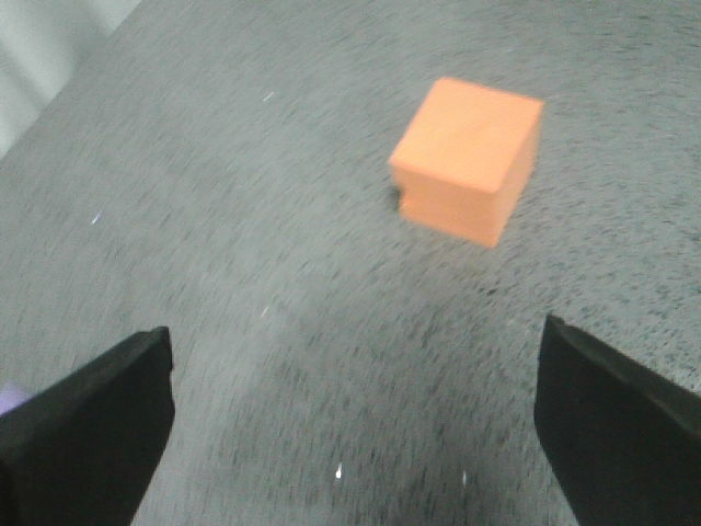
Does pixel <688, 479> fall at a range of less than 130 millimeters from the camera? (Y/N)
Y
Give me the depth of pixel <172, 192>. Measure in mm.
389
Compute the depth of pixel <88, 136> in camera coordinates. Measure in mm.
436
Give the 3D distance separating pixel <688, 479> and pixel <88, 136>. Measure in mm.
462
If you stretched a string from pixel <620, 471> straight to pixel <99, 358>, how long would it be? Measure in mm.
80
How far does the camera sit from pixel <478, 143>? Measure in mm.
273
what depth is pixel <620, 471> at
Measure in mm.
78
